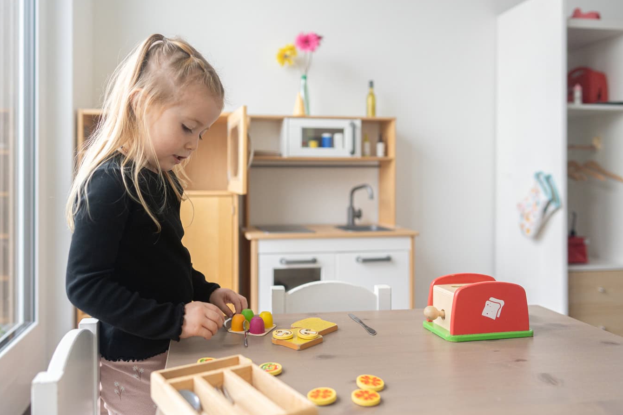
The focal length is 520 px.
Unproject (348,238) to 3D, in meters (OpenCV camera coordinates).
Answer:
(0.18, 0.15, 2.58)

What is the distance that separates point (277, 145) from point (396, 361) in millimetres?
2287

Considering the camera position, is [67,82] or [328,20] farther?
[328,20]

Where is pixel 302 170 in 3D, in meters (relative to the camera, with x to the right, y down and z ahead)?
(-0.05, -0.22, 3.07)

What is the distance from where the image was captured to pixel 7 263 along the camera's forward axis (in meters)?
2.07

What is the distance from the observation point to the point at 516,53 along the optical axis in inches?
120

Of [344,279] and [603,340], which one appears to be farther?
[344,279]

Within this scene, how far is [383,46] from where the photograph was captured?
314 cm

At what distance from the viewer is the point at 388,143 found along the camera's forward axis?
9.67 feet

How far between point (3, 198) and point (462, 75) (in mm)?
2566

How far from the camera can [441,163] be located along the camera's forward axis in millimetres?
3236

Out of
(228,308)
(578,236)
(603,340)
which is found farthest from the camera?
(578,236)

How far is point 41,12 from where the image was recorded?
2333mm

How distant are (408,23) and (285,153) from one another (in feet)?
3.89

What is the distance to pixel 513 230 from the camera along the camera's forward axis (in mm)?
3099

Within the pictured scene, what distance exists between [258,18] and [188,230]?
52.1 inches

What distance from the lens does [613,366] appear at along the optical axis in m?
0.82

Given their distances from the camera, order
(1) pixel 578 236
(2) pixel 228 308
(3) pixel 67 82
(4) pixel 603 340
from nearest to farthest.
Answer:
(4) pixel 603 340 → (2) pixel 228 308 → (3) pixel 67 82 → (1) pixel 578 236

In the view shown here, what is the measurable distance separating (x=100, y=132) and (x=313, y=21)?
88.3 inches

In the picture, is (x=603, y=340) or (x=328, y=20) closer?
(x=603, y=340)

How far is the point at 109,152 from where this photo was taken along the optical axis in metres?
1.00

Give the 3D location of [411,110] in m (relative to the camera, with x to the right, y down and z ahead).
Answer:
(0.61, -0.59, 3.18)

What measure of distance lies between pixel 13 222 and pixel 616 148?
3.03 m
